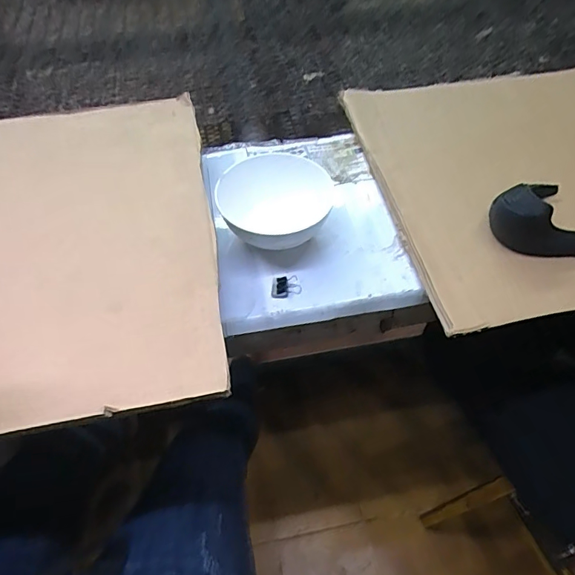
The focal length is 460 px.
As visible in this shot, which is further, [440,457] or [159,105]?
[440,457]

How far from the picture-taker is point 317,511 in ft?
3.524

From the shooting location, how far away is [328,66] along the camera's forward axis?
790 millimetres

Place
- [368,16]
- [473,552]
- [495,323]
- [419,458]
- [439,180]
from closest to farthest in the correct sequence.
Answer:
[495,323] → [439,180] → [368,16] → [473,552] → [419,458]

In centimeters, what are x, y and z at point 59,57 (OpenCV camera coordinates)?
(-43.9, -44.1, 88.7)

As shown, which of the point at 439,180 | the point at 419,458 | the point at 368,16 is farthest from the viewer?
the point at 419,458

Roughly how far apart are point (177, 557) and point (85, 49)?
933 millimetres

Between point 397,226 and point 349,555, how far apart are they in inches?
33.17

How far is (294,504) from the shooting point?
111.6 centimetres

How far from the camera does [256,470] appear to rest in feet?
3.760

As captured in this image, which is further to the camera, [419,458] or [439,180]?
[419,458]

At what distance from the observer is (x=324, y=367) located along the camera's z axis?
1247mm

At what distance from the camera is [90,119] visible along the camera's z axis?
0.540 m

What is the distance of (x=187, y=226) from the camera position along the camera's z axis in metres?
0.452

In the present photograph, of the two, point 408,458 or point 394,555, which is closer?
point 394,555

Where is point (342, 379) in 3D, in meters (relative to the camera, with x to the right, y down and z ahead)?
(0.147, 0.247, 1.244)

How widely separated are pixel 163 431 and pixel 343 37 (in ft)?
2.511

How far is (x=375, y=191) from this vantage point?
549 millimetres

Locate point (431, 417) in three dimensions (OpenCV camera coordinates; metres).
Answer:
(0.367, 0.333, 1.179)

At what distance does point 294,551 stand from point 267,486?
0.158 metres

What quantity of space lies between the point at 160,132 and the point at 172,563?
17.24 inches

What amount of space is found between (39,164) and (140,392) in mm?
337

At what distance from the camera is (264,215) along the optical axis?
50.6cm
